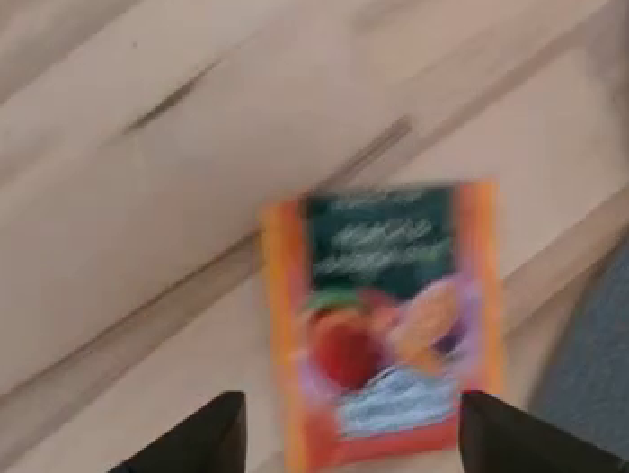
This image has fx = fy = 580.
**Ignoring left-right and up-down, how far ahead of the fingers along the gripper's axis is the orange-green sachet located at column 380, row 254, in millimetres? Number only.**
56

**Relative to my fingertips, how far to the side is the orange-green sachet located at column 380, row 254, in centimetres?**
right by 1.0

